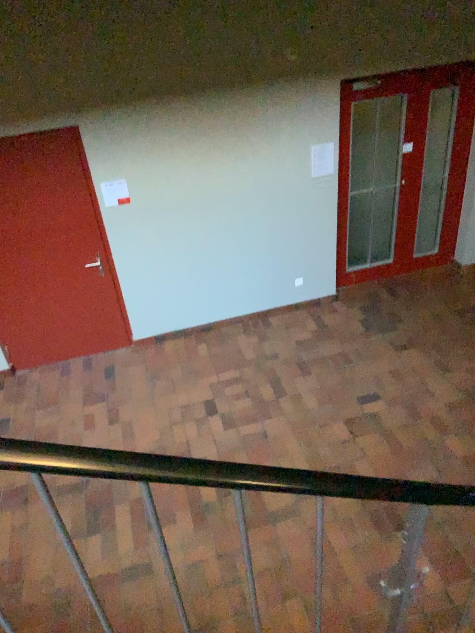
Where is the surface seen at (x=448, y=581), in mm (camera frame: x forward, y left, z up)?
(3074, -1233, -1584)

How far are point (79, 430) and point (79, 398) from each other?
421 millimetres

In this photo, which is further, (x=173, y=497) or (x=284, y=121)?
(x=284, y=121)

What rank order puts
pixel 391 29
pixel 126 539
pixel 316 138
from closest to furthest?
1. pixel 126 539
2. pixel 391 29
3. pixel 316 138

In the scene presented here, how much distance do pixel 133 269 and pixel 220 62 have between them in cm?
193

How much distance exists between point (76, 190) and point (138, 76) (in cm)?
104

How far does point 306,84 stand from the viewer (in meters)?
4.43

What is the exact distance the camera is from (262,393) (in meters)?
4.56

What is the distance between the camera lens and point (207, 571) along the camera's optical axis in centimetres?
326

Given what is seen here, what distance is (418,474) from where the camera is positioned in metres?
3.68

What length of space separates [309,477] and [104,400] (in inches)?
158

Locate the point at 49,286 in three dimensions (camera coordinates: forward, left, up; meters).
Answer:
(4.79, 1.70, 0.21)

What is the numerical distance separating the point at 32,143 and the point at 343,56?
2661mm

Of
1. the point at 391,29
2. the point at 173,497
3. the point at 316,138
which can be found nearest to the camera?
the point at 173,497

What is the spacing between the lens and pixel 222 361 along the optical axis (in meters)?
4.99

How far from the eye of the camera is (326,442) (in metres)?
4.00

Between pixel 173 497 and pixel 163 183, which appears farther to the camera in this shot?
pixel 163 183

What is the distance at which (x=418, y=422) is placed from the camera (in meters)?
4.07

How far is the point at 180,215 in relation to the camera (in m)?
4.72

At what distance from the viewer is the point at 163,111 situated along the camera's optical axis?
421 cm

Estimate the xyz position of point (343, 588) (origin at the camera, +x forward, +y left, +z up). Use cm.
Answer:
(301, -61, -159)

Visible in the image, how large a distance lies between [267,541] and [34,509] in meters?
1.74

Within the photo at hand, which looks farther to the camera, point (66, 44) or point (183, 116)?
point (183, 116)
